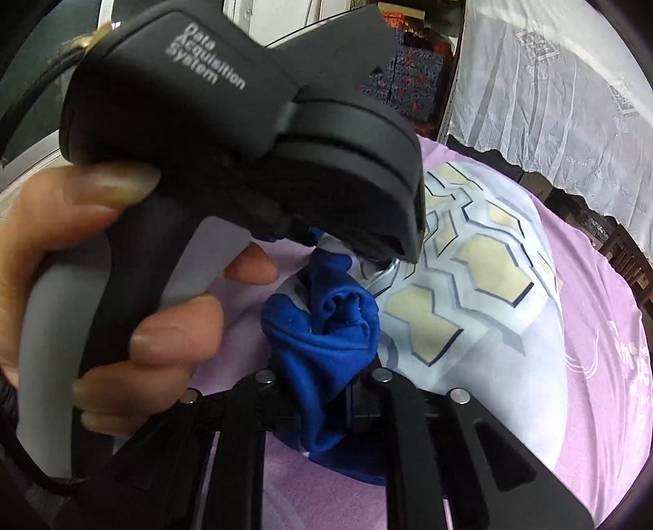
the spot at pixel (398, 407) to the spot at pixel (399, 110) dist (mm): 1390
real distance the spot at pixel (437, 91) to the spot at pixel (431, 73) (mm): 101
the spot at pixel (437, 91) depth (from camera) (mm): 907
the spot at pixel (398, 407) depth from viewpoint (mm): 62
true distance the spot at pixel (251, 291) to the spot at pixel (245, 340) (mm): 37
distance from camera to the spot at pixel (245, 340) (mm): 139
nearest pick (the spot at pixel (399, 110), the spot at pixel (431, 73)): spot at pixel (431, 73)
the spot at pixel (446, 433) vs the spot at pixel (251, 291) nearer camera: spot at pixel (446, 433)
